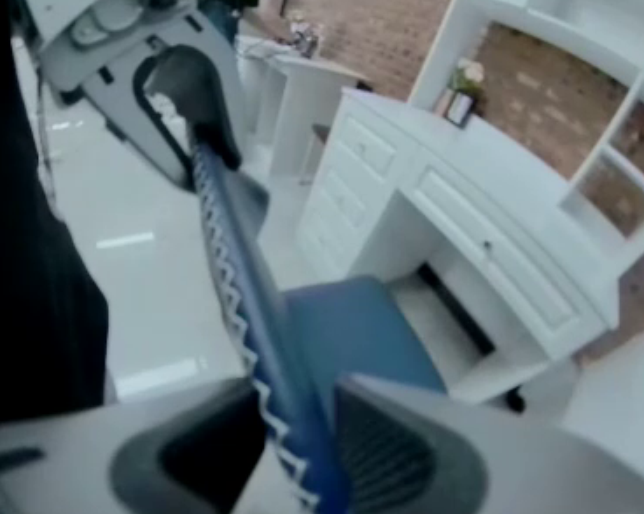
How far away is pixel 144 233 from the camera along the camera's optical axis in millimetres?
1080

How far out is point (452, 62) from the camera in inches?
36.74

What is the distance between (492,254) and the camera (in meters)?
0.566

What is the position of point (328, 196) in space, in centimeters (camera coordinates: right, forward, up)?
(2.7, 105.8, 25.0)

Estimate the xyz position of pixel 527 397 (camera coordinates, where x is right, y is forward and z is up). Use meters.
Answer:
(1.006, 1.011, -0.685)

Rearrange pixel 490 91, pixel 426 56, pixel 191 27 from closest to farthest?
1. pixel 191 27
2. pixel 490 91
3. pixel 426 56

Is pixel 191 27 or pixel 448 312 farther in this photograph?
pixel 448 312

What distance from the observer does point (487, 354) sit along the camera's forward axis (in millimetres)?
1220

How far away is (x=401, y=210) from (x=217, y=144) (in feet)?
2.550

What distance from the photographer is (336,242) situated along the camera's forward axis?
1.066 m

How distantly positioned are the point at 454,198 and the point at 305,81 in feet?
3.793

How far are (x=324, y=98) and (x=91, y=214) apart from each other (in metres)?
1.470

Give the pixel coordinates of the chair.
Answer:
[359, 329]

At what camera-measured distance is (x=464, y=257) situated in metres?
1.270

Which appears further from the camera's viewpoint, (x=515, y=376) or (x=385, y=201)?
(x=385, y=201)

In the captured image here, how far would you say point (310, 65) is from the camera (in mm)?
1232

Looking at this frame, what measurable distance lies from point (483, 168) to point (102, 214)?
1.643 meters

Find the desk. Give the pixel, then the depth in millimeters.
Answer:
[485, 231], 572 millimeters

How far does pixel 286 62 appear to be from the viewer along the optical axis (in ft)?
3.896
